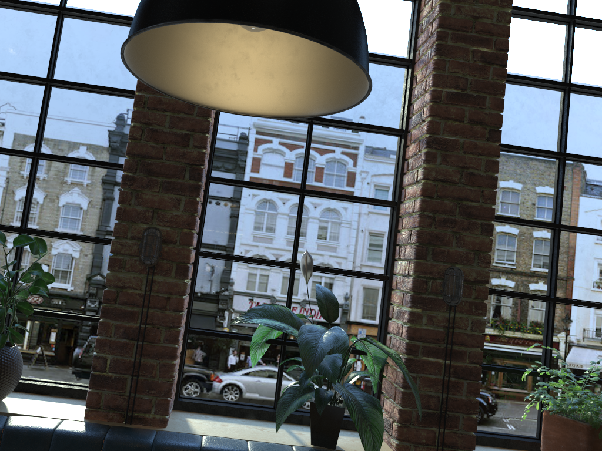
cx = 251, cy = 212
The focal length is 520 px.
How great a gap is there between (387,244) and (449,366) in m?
0.59

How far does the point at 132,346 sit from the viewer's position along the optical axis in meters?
1.99

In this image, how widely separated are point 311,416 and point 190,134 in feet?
3.94

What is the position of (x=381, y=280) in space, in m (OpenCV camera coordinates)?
(0.60, 0.32, 2.37)

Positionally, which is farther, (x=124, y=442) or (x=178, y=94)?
(x=124, y=442)

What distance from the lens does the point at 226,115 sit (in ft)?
7.88

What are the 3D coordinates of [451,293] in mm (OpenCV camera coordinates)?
(786, 321, 2033)

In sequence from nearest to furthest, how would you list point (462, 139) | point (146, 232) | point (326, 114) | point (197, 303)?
point (326, 114) < point (146, 232) < point (462, 139) < point (197, 303)

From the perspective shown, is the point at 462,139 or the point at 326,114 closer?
the point at 326,114

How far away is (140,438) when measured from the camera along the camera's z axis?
6.00 ft

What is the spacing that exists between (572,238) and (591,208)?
173 mm

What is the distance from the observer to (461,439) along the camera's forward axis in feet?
6.68

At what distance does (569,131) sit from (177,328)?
206cm

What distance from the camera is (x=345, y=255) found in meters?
2.37

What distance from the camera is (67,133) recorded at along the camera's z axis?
7.70ft

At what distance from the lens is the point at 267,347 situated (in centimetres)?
230

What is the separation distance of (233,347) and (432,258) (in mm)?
936

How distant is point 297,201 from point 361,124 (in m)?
0.46

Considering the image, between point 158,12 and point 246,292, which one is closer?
point 158,12

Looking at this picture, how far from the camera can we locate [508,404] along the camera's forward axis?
7.72 ft

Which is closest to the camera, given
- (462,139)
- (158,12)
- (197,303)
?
(158,12)

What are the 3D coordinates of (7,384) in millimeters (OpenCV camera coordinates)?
(-924, 655, 1967)

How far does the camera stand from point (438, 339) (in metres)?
2.07
